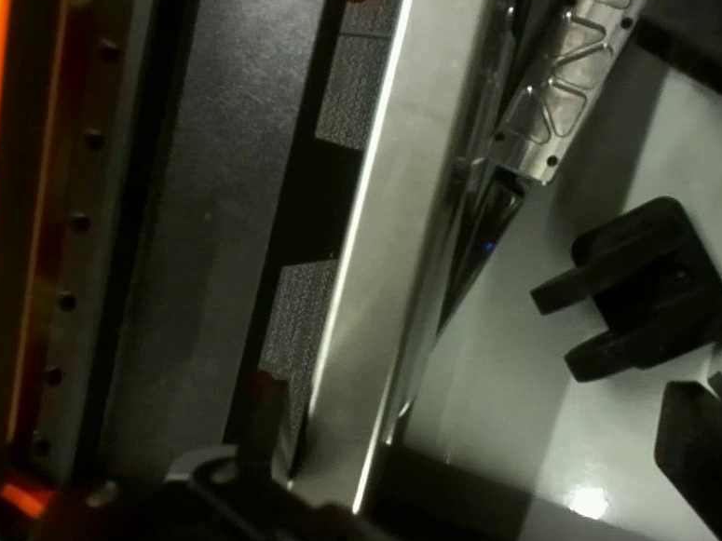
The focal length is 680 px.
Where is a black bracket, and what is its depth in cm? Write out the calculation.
Position in the image: (647, 274)
Endpoints: (597, 228), (664, 361)
Size in the image = √((664 − 597)² + (361 − 228)²) = 149 px
Physical size ≈ 3.8 cm
Distance = focal length × physical size / size in the image = 680 × 3.8 / 149 = 17.3 cm
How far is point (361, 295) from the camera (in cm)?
14.4
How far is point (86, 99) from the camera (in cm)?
19.9
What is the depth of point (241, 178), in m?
0.20
